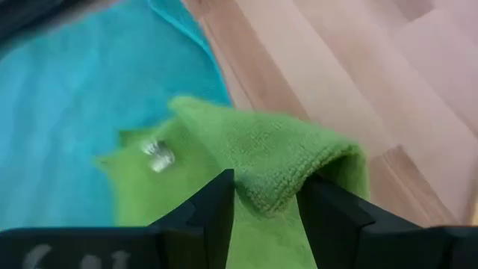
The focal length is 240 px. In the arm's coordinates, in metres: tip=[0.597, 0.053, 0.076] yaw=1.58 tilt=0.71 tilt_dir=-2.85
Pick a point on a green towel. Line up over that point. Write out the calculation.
Green towel: pixel (272, 187)
Spot straight below the gripper: (263, 179)
Error right in the picture ≈ 0.006 m
Error up in the picture ≈ -0.005 m
Picture right, in the arm's axes = (cos(yaw), sin(yaw)) = (cos(1.58), sin(1.58)) = (-0.009, 1.000)
Picture up, in the arm's axes = (-sin(yaw), cos(yaw)) = (-1.000, -0.009)
Move = error right × picture right + error up × picture up = 0.006 × (-0.009, 1.000) + (-0.005) × (-1.000, -0.009) = (0.005, 0.006) m
Target = tip + move = (0.597, 0.053) + (0.005, 0.006) = (0.602, 0.059) m
Length of the move = √(0.005² + 0.006²) = 0.008 m
Already lined up (within 0.02 m)? 0.008 < 0.02, so yes
